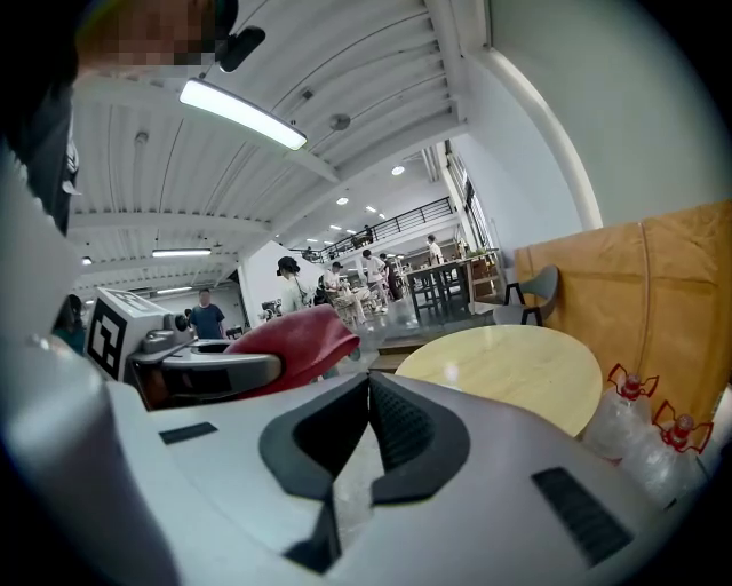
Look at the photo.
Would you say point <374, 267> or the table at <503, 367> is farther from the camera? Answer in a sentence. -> Between the table at <503, 367> and point <374, 267>, the one that lies farther from the camera is point <374, 267>.
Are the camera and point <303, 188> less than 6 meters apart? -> yes
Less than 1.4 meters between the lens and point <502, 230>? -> no
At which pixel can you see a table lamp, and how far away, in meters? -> There isn't a table lamp in this view.
